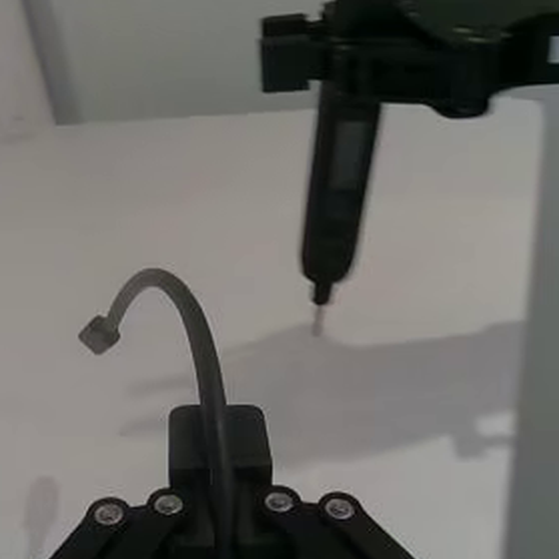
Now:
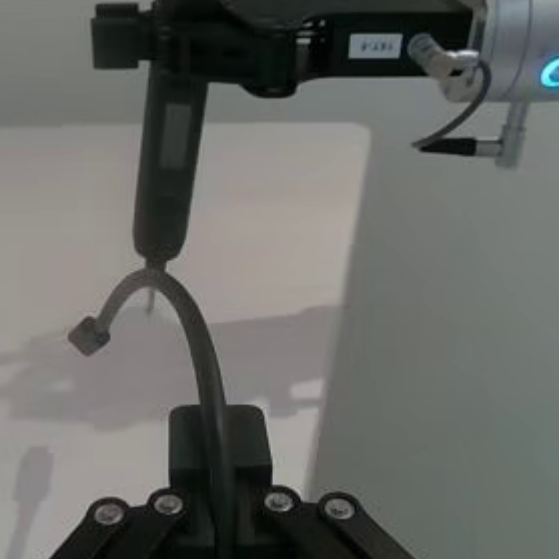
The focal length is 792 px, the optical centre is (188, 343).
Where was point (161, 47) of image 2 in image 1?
[335, 67]
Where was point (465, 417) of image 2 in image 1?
out of view
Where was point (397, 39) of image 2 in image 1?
out of view
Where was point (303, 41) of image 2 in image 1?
[498, 47]
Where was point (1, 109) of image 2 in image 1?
[142, 100]
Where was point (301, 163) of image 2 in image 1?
[467, 148]
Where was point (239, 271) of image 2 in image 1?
[408, 280]
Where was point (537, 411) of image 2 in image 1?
out of view
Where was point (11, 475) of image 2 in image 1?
hidden
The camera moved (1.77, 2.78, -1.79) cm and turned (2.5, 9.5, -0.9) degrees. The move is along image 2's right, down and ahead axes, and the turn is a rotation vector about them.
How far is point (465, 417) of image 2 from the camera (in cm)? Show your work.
In image 1: out of view, so can't triangulate
Depth: about 86.1 cm
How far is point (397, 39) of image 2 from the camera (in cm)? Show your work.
In image 1: out of view, so can't triangulate
Depth: about 29.5 cm
